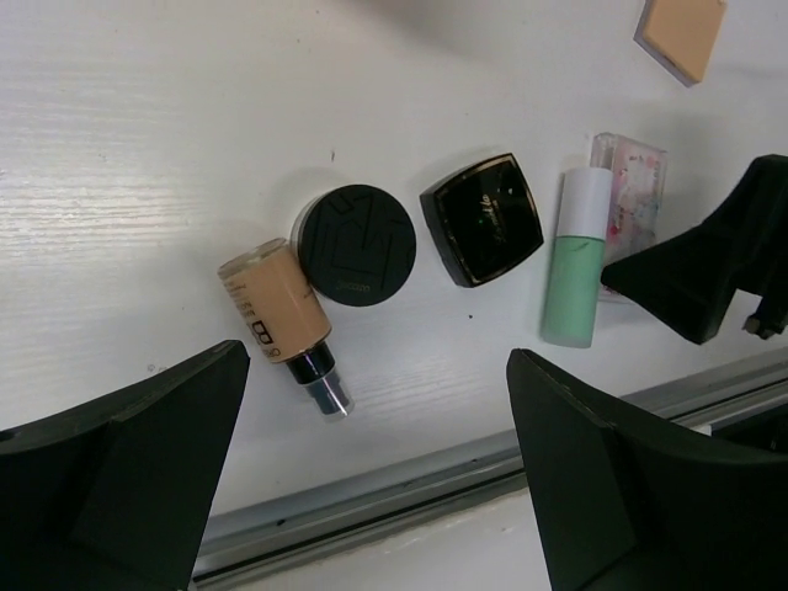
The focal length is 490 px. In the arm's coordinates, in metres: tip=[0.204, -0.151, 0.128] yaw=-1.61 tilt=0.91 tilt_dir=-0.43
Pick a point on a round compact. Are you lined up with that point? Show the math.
Round compact: pixel (353, 237)
Spot straight below the gripper: (300, 323)
Error right in the image ≈ 0.028 m
Error up in the image ≈ 0.042 m
Image right, in the arm's axes = (cos(yaw), sin(yaw)) = (cos(-1.61), sin(-1.61)) = (-0.039, -0.999)
Image up, in the arm's axes = (-sin(yaw), cos(yaw)) = (0.999, -0.039)
Move = error right × image right + error up × image up = 0.028 × (-0.039, -0.999) + 0.042 × (0.999, -0.039) = (0.041, -0.030) m
New position = tip + move = (0.204, -0.151) + (0.041, -0.030) = (0.245, -0.181) m
Length of the move = √(0.041² + (-0.030)²) = 0.051 m
Lined up (within 0.02 m)? 0.051 ≥ 0.02, so no
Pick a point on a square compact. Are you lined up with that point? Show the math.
Square compact: pixel (480, 212)
Spot straight below the gripper: (300, 323)
Error right in the image ≈ 0.110 m
Error up in the image ≈ 0.059 m
Image right, in the arm's axes = (cos(yaw), sin(yaw)) = (cos(-1.61), sin(-1.61)) = (-0.039, -0.999)
Image up, in the arm's axes = (-sin(yaw), cos(yaw)) = (0.999, -0.039)
Move = error right × image right + error up × image up = 0.110 × (-0.039, -0.999) + 0.059 × (0.999, -0.039) = (0.055, -0.112) m
New position = tip + move = (0.204, -0.151) + (0.055, -0.112) = (0.259, -0.263) m
Length of the move = √(0.055² + (-0.112)²) = 0.125 m
Lined up (within 0.02 m)? 0.125 ≥ 0.02, so no
